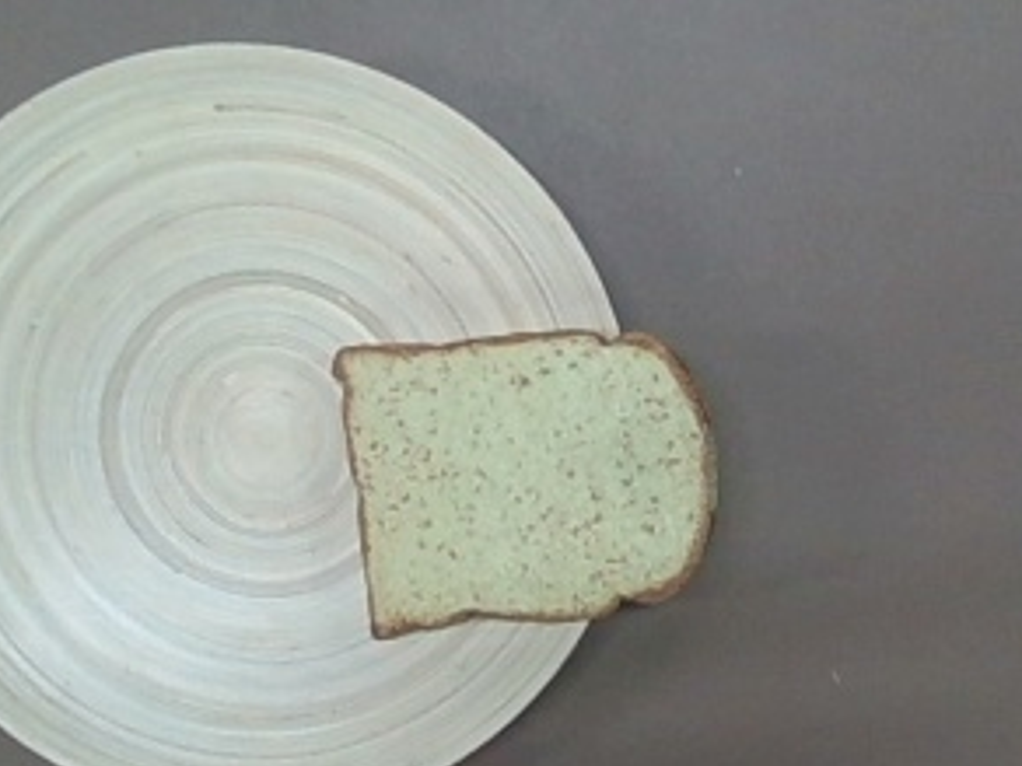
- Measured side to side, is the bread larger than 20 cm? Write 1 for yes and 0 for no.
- 0
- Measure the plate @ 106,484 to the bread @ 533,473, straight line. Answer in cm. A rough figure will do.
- Close to 18 cm.
